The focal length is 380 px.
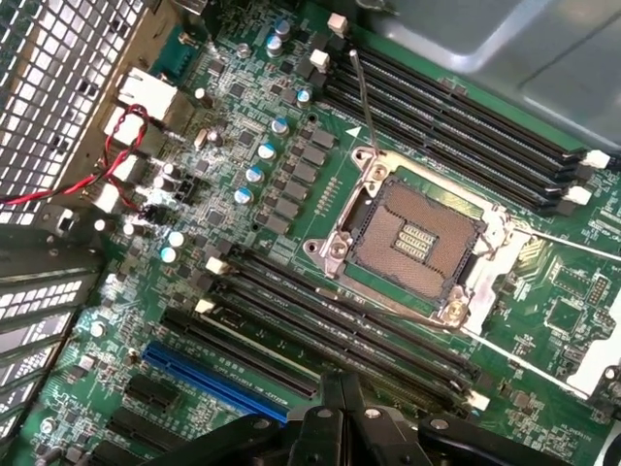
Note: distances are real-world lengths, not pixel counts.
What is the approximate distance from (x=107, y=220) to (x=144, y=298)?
46 millimetres

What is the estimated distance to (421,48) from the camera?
0.205 meters

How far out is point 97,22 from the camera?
0.490ft

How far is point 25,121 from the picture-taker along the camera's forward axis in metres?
0.140

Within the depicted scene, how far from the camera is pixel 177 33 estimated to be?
19.7 cm

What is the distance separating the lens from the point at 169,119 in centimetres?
18.6

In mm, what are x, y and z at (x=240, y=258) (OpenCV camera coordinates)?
(-37, 11, 202)

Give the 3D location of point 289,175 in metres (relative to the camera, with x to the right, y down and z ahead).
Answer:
(-0.011, -0.034, 0.207)

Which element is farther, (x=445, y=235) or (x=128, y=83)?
(x=445, y=235)

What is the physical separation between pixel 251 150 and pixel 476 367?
16.5 centimetres

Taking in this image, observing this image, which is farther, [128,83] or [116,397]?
[116,397]

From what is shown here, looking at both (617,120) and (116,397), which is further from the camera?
(116,397)

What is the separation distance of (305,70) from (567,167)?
0.481ft

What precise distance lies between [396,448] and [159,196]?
0.172m

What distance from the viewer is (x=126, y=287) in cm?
20.8

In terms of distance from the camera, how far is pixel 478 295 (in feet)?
0.649

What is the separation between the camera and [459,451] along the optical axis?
0.296 ft

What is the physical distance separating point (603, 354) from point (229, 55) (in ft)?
0.749

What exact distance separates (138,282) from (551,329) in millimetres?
227

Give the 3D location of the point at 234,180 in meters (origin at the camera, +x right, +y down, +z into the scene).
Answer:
(-0.041, -0.031, 0.207)

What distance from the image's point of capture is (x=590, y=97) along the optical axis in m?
0.175
